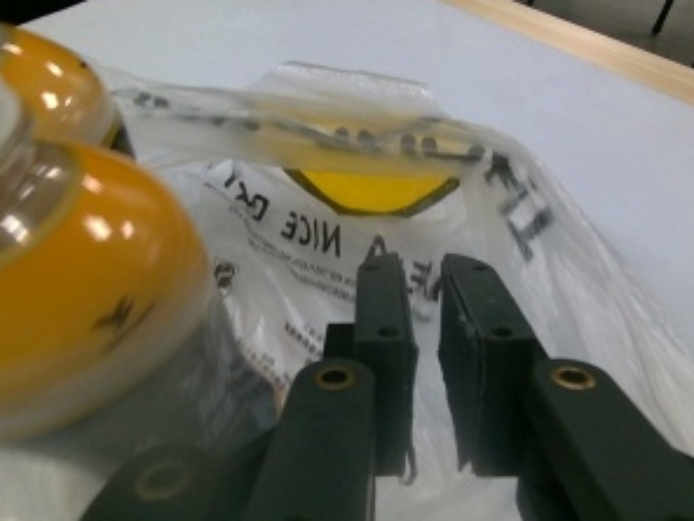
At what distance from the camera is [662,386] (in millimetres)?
189

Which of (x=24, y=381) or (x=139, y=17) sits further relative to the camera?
(x=139, y=17)

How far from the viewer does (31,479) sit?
19.7 centimetres

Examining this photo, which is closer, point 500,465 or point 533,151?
point 500,465

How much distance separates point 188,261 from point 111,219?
16mm

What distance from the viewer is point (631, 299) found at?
216 millimetres

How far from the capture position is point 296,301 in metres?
0.224

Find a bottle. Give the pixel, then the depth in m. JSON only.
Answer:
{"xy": [31, 275], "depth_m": 0.078}

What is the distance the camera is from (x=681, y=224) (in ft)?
0.778

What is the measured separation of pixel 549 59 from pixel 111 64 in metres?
0.312

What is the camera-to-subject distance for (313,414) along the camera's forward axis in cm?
6.5

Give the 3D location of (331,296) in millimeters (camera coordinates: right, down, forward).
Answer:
(-6, 16, 223)

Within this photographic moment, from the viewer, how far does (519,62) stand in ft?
1.090

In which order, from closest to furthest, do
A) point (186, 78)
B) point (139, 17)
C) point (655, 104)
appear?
point (655, 104) < point (186, 78) < point (139, 17)

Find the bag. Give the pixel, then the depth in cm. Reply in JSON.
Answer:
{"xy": [350, 207], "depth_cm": 23.4}

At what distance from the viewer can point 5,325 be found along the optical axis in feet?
0.254

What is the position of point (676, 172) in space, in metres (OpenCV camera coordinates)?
(0.173, -0.046, 0.257)

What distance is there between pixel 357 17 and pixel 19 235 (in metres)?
0.368

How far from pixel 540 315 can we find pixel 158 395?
0.526 ft
